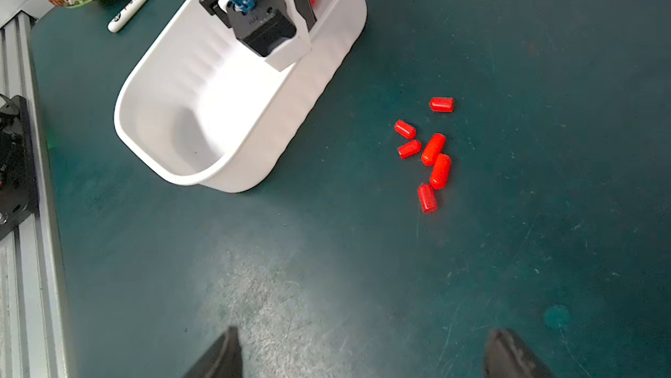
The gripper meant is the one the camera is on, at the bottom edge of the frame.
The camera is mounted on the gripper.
how far do the fingers have to go forward to get to the shallow white plastic tub at (209, 111)
Round it. Don't use digits.
Answer:
Twelve inches.
Does reaching the shallow white plastic tub at (209, 111) mean moving the hand left or right?
Answer:
Left.
